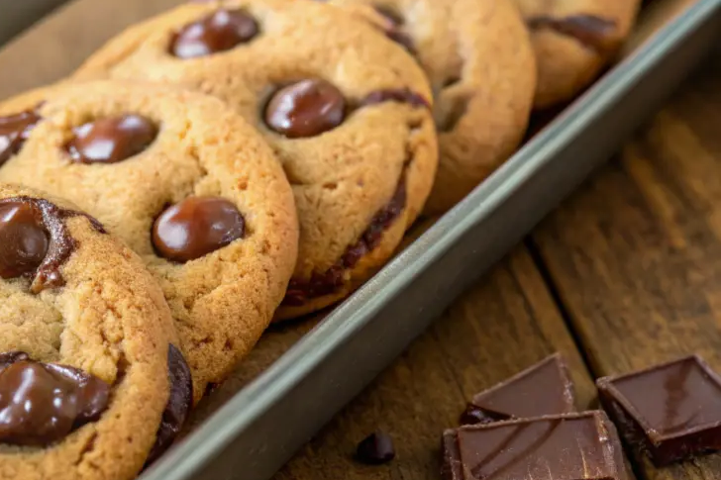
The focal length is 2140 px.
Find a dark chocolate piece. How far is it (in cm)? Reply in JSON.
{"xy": [525, 395], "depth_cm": 36.8}
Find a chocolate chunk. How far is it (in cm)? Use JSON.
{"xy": [539, 455], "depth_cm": 35.0}
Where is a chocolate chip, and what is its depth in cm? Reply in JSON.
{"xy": [39, 403], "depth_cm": 32.6}
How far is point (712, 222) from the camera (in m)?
0.418
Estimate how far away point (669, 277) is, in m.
0.404
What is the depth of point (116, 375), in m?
0.334
